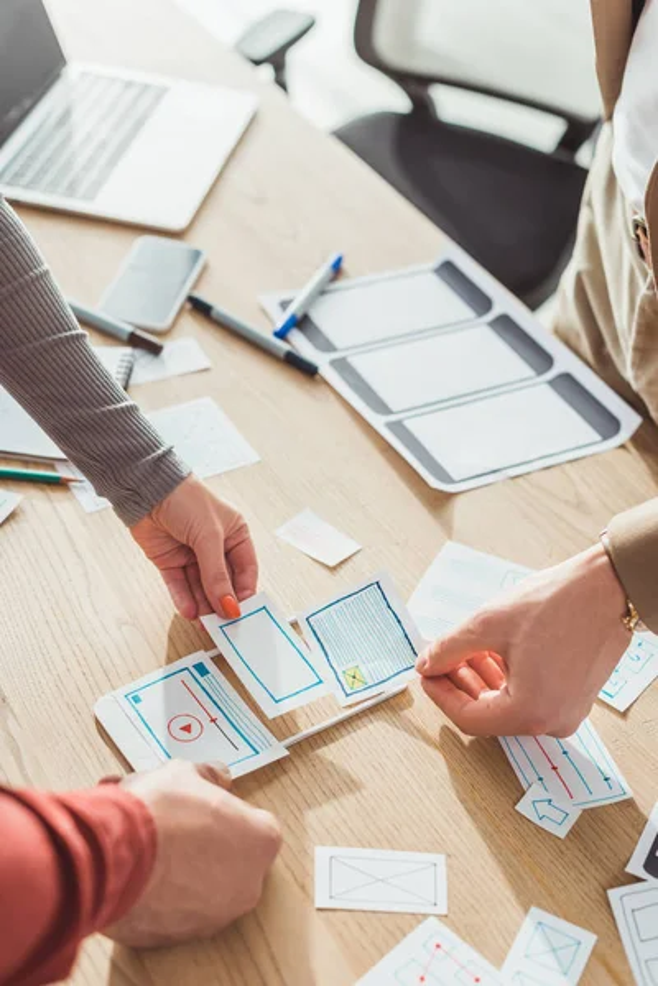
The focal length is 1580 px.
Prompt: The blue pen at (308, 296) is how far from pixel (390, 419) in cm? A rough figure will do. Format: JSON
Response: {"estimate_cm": 16}

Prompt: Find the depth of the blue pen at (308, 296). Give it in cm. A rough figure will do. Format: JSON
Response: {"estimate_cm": 142}

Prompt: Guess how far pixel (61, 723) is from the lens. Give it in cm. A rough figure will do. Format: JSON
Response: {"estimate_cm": 110}

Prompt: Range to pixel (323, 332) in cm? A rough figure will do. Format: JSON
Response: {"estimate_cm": 141}

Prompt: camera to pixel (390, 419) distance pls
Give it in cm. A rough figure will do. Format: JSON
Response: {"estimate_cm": 133}

